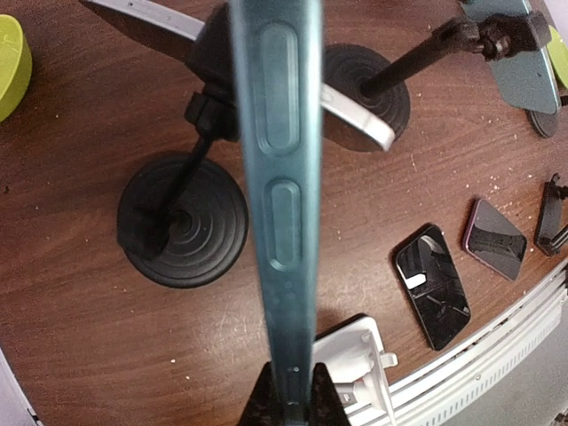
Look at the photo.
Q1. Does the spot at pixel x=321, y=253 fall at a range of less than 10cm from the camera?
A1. No

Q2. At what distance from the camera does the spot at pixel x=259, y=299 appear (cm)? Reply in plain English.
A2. The spot at pixel x=259, y=299 is at a depth of 26cm.

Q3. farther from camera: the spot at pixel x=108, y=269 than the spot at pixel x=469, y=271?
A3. No

